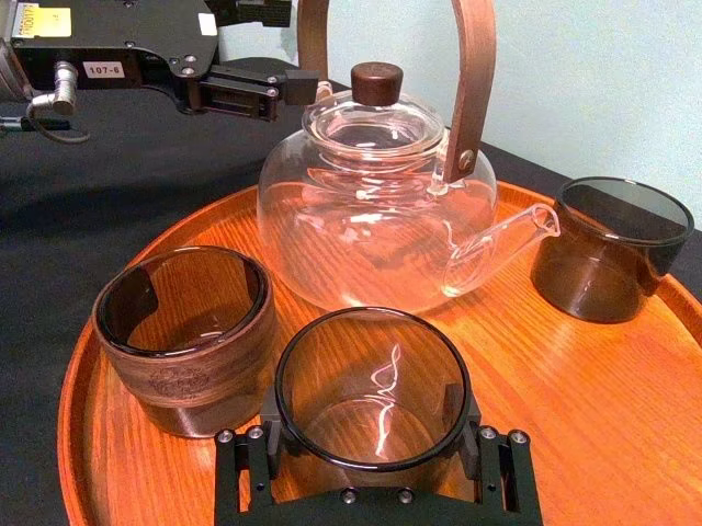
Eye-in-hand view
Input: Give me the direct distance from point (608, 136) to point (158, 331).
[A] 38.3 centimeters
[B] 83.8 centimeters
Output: [A]
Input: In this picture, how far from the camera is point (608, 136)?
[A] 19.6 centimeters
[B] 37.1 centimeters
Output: [B]
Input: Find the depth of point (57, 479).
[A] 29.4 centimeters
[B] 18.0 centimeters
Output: [B]
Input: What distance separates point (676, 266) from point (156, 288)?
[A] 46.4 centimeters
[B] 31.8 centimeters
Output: [B]
